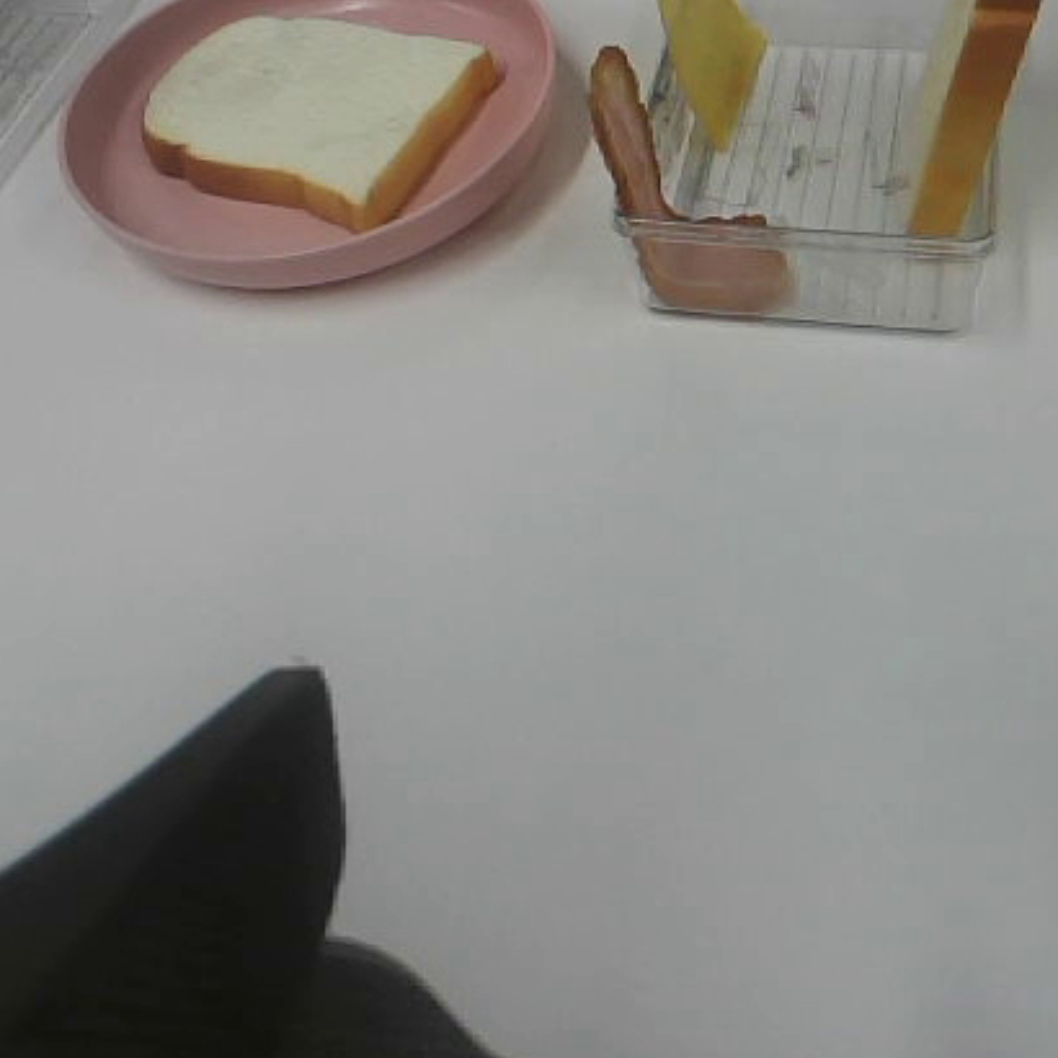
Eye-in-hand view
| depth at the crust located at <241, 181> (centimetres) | 52.1 |
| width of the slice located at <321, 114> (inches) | 5.0 |
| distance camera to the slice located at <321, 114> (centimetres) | 53.1 |
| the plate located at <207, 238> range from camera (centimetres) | 51.6 |
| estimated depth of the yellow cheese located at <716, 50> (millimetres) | 541 |
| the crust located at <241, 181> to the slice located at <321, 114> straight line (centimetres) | 4.2 |
